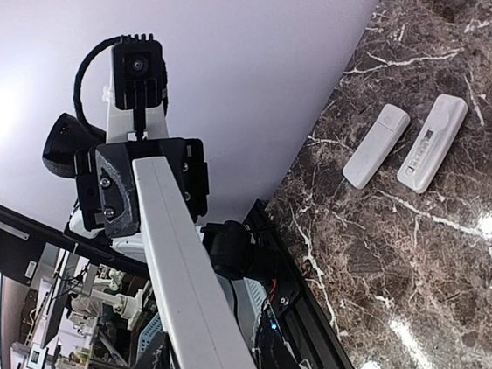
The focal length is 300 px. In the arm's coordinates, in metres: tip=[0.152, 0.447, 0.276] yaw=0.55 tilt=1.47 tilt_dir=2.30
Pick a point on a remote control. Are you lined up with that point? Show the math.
Remote control: at (179, 270)
Where the gripper would land if lowered vertically: (466, 364)
Gap right in the image: about 0.016 m (as if seen from straight overhead; perspective puts the point's pixel left of the landing spot)
Gap up in the image: about 0.014 m
Image right, in the arm's axes = (cos(yaw), sin(yaw)) = (cos(0.55), sin(0.55)) = (0.853, 0.523)
Image up, in the arm's axes = (-sin(yaw), cos(yaw)) = (-0.523, 0.853)
Move = gap right * image right + gap up * image up = 0.016 * (0.853, 0.523) + 0.014 * (-0.523, 0.853) = (0.006, 0.020) m
Target = tip + move = (0.152, 0.447) + (0.006, 0.020) = (0.158, 0.467) m
Length of the move = sqrt(0.006^2 + 0.020^2) = 0.021 m
Lined up (within 0.02 m)? 0.021 >= 0.02, so no
